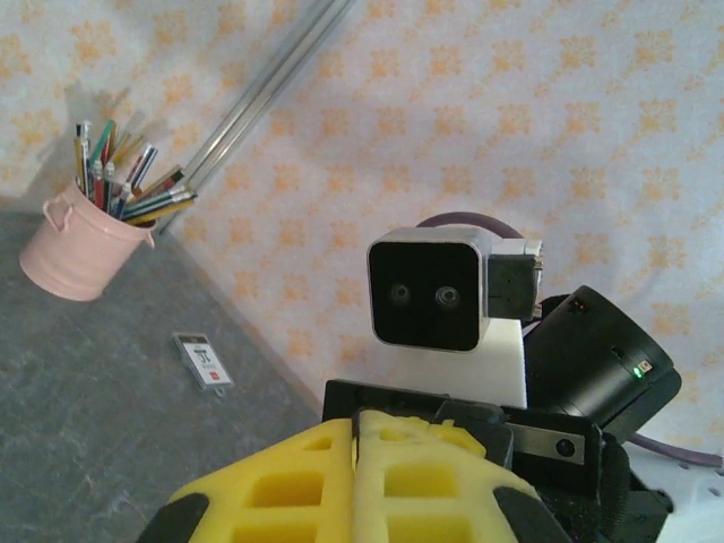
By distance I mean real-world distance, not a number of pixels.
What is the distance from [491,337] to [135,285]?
56.3 cm

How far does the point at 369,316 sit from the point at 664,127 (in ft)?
1.649

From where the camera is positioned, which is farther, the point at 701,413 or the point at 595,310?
the point at 701,413

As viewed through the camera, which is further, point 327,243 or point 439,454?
point 327,243

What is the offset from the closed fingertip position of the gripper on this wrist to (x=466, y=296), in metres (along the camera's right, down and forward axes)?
(0.037, -0.026, 0.062)

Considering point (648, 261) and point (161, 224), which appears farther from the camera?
point (161, 224)

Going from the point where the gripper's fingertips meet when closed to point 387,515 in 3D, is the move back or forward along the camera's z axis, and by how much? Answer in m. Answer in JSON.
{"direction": "back", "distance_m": 0.036}

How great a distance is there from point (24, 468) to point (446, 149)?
0.628 metres

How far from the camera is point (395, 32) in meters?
0.704

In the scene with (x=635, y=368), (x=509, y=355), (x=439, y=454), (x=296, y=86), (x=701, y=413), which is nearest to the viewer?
(x=439, y=454)

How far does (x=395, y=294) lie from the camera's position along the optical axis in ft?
0.544

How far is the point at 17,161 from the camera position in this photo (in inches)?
21.04

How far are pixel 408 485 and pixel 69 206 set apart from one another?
0.494 m

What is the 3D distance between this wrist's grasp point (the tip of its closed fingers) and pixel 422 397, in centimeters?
7.3

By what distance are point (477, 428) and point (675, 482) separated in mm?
207

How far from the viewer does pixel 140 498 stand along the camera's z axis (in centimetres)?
37.7

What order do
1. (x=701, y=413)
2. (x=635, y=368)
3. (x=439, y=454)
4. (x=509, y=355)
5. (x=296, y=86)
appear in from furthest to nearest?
1. (x=296, y=86)
2. (x=701, y=413)
3. (x=635, y=368)
4. (x=509, y=355)
5. (x=439, y=454)

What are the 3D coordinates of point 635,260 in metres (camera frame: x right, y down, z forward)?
(0.395, -0.017, 0.625)

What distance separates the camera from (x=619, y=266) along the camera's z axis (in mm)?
631

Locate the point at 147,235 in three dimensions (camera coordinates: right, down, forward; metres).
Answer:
(-0.250, -0.044, 0.531)

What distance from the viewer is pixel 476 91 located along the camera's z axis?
0.675 meters

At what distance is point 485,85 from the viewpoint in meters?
0.671

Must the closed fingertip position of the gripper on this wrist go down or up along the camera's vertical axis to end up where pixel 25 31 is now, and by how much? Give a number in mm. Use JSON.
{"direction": "up", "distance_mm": 276}

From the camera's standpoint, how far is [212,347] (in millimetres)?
602

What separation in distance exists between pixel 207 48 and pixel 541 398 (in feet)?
2.071

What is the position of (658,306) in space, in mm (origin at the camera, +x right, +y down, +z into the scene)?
(425, 47, 620)

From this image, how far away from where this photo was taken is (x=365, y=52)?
71.7 cm
